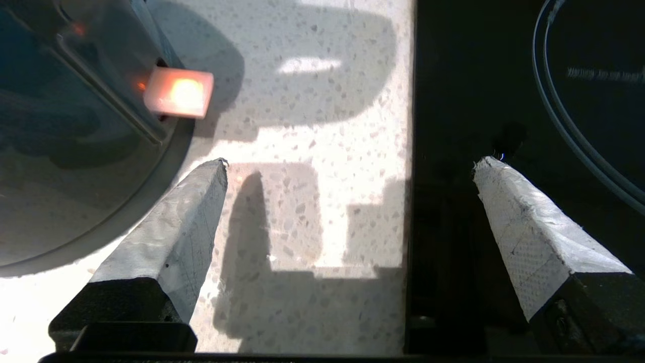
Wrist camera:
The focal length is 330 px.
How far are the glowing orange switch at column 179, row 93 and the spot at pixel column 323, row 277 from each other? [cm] Around 9.4cm.
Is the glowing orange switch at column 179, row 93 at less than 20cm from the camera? Yep.
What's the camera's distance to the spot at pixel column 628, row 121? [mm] Around 162mm.
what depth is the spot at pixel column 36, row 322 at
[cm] Around 13.4cm.
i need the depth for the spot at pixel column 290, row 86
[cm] Around 17.7cm.
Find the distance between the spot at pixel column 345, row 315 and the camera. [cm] Around 13.4cm.
